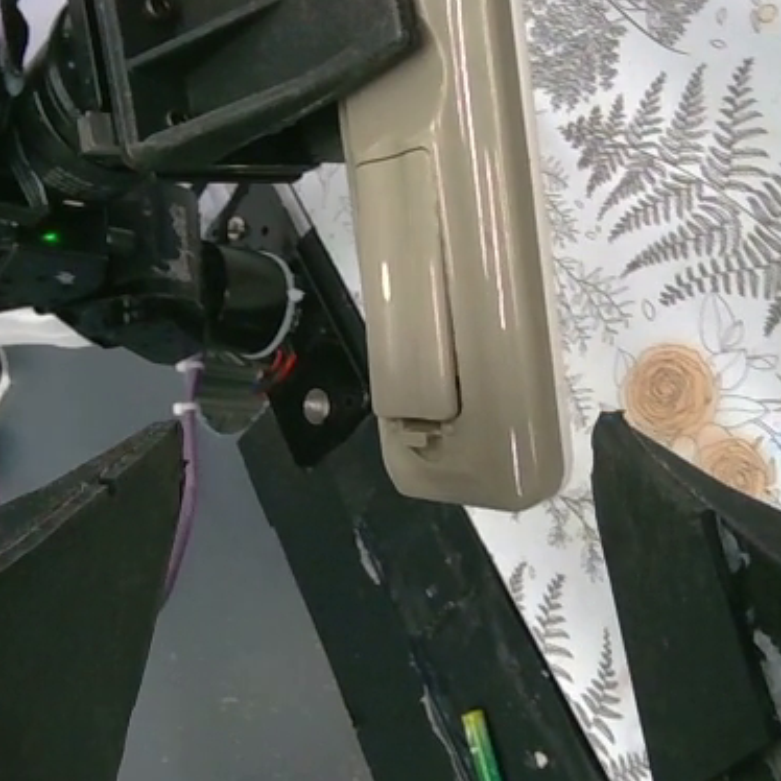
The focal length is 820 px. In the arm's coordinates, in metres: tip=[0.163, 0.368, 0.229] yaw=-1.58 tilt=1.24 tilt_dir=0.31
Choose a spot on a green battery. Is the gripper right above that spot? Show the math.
Green battery: pixel (475, 723)
Spot straight below the gripper: (471, 451)
Offset right in the image ≈ -0.142 m
Offset up in the image ≈ -0.098 m
Image right, in the arm's axes = (cos(yaw), sin(yaw)) = (cos(-1.58), sin(-1.58)) = (-0.009, -1.000)
Image up, in the arm's axes = (-sin(yaw), cos(yaw)) = (1.000, -0.009)
Move = offset right * image right + offset up * image up = -0.142 * (-0.009, -1.000) + (-0.098) * (1.000, -0.009) = (-0.097, 0.143) m
Target = tip + move = (0.163, 0.368) + (-0.097, 0.143) = (0.066, 0.511) m
Length of the move = sqrt((-0.097)^2 + 0.143^2) = 0.173 m
Lined up (within 0.02 m)? 0.173 >= 0.02, so no
